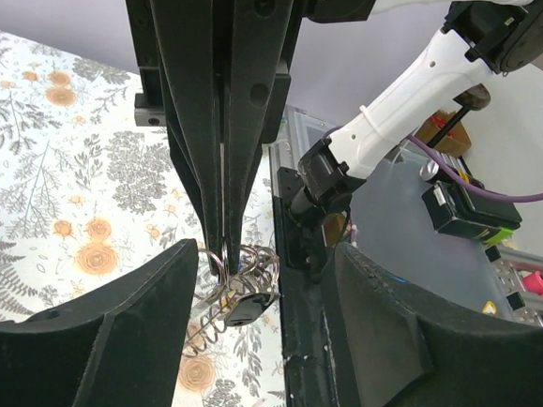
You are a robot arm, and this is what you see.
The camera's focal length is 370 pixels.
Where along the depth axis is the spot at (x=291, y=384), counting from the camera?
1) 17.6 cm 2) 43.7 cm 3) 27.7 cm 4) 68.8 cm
2) 43.7 cm

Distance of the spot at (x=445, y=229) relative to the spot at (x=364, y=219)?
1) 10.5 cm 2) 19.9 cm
2) 19.9 cm

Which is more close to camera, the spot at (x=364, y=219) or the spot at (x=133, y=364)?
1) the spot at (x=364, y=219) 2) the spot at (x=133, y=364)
2) the spot at (x=133, y=364)

